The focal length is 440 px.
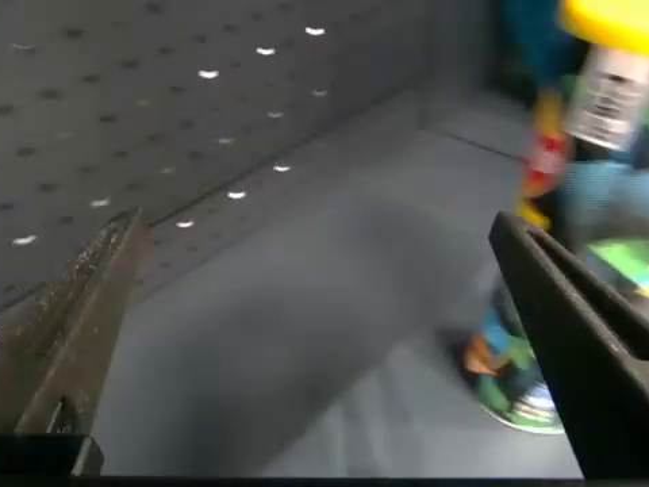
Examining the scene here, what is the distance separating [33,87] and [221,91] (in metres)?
0.100

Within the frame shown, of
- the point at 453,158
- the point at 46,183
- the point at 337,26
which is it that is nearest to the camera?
the point at 46,183

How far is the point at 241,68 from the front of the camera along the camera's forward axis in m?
0.259

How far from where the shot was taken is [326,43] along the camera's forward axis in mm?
295

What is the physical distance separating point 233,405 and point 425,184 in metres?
0.254

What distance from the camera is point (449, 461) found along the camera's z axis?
235mm

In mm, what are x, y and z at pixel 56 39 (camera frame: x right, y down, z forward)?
(-118, -90, 186)

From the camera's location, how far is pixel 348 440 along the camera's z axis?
0.796 ft

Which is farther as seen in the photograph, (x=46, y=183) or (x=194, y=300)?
(x=194, y=300)

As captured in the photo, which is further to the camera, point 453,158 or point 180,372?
point 453,158

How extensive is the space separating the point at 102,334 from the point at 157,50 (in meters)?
0.175

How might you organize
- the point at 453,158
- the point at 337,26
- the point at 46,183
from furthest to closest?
the point at 453,158
the point at 337,26
the point at 46,183

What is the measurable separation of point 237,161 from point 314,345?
133mm

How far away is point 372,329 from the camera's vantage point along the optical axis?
29.6 cm

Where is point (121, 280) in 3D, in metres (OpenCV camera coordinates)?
(-0.049, 0.009, 0.103)

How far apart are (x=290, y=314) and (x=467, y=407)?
0.405ft

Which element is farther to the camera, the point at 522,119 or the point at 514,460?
the point at 522,119

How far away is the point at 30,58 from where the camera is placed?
0.600ft

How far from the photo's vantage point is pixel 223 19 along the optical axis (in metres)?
0.235

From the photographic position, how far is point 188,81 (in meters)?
0.239

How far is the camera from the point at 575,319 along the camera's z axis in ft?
0.322

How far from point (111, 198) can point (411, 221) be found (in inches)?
9.06

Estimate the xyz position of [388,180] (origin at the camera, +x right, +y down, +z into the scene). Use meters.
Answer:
(0.057, -0.056, 0.408)
